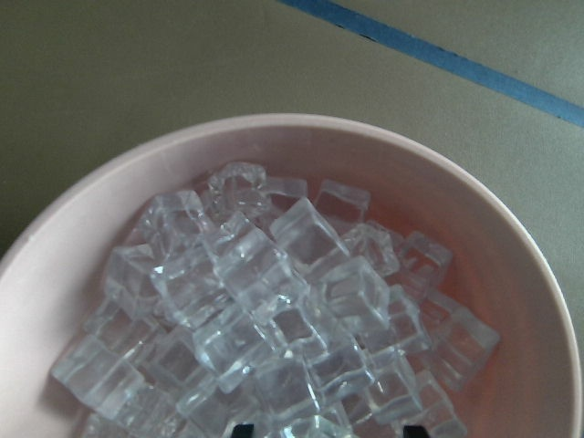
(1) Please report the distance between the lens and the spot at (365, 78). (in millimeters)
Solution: 223mm
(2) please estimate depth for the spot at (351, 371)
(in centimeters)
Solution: 16.5cm
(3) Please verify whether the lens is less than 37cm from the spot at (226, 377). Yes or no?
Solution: yes
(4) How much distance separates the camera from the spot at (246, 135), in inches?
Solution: 5.1in
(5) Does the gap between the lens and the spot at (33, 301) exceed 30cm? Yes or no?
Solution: no
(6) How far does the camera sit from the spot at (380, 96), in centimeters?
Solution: 22.5cm
